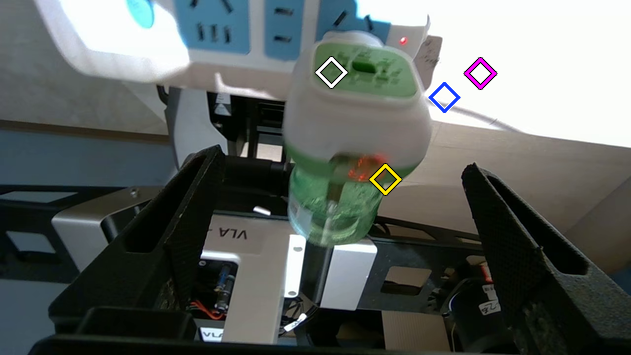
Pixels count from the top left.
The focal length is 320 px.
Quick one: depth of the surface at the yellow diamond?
10.5 cm
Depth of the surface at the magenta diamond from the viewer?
20.2 cm
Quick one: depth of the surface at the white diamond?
10.5 cm
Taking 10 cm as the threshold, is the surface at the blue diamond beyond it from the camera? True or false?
true
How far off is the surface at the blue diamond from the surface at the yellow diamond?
14.0 cm
